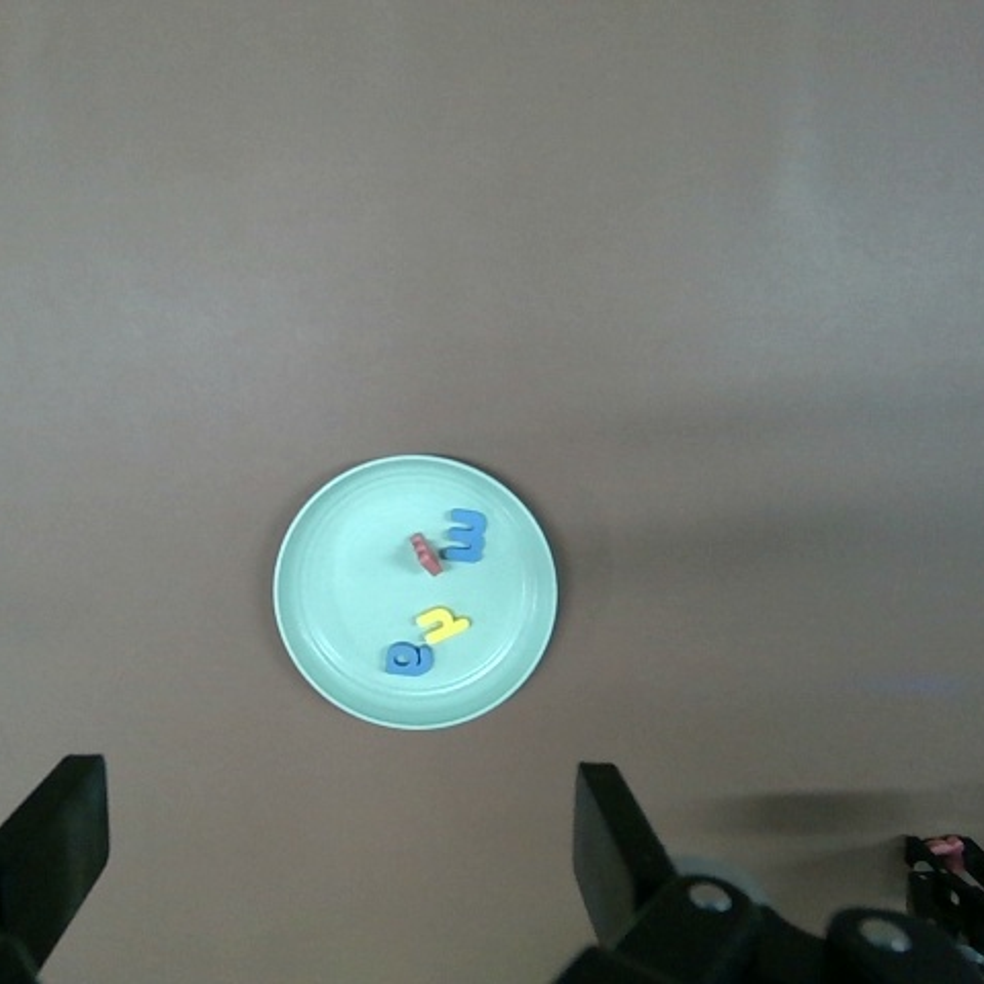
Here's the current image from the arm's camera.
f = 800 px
[request] I need the distance from the fingertips to the green plate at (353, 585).
[A] 209 millimeters [B] 422 millimeters [C] 1714 millimeters [D] 850 millimeters
[reply] B
